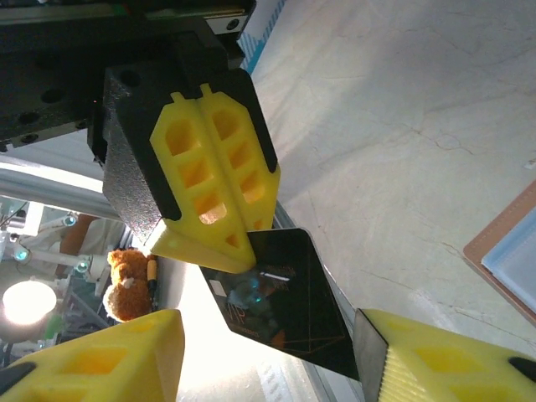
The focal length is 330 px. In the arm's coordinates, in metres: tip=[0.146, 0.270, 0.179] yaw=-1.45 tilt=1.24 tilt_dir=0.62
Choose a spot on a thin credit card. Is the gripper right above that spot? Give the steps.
Thin credit card: at (280, 305)
Spot straight below the gripper: (323, 332)
Error right in the picture: about -0.016 m
Error up in the picture: about 0.011 m
Picture right, in the arm's axes = (cos(yaw), sin(yaw)) = (cos(-1.45), sin(-1.45)) = (0.121, -0.993)
Picture up, in the arm's axes = (-sin(yaw), cos(yaw)) = (0.993, 0.121)
Move = error right * picture right + error up * picture up = -0.016 * (0.121, -0.993) + 0.011 * (0.993, 0.121) = (0.009, 0.017) m
New position = tip + move = (0.146, 0.270) + (0.009, 0.017) = (0.155, 0.287) m
Length of the move = sqrt(0.009^2 + 0.017^2) = 0.019 m
Lined up (within 0.02 m)? 0.019 < 0.02, so yes
